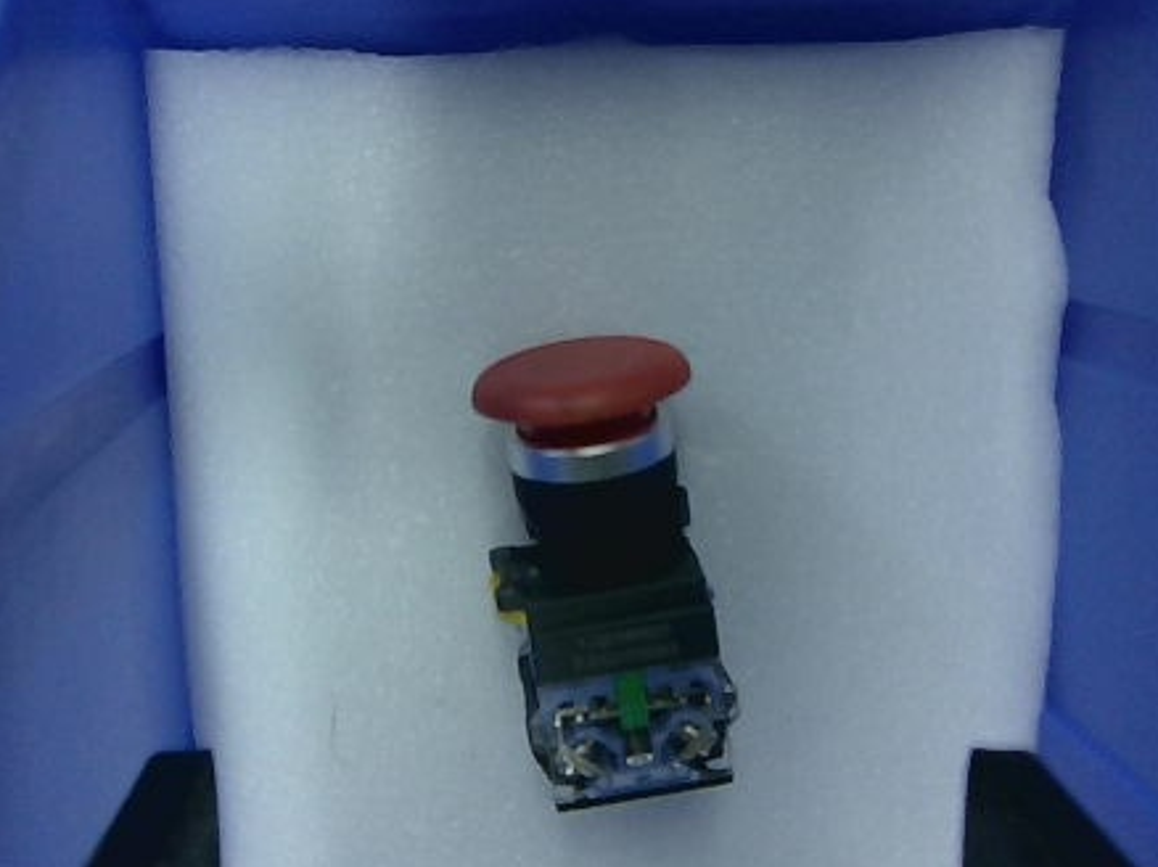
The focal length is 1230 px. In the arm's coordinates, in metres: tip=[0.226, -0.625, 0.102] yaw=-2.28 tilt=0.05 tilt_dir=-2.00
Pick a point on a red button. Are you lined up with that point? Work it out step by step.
Red button: pixel (593, 566)
Where the gripper would land: (567, 639)
Error right in the image ~ 0.004 m
Error up in the image ~ 0.012 m
Image right, in the arm's axes = (cos(yaw), sin(yaw)) = (cos(-2.28), sin(-2.28)) = (-0.651, -0.759)
Image up, in the arm's axes = (-sin(yaw), cos(yaw)) = (0.759, -0.651)
Move = error right * image right + error up * image up = 0.004 * (-0.651, -0.759) + 0.012 * (0.759, -0.651) = (0.007, -0.011) m
Target = tip + move = (0.226, -0.625) + (0.007, -0.011) = (0.233, -0.636) m
Length of the move = sqrt(0.007**2 + (-0.011)**2) = 0.013 m
Lined up (within 0.02 m)? 0.013 < 0.02, so yes
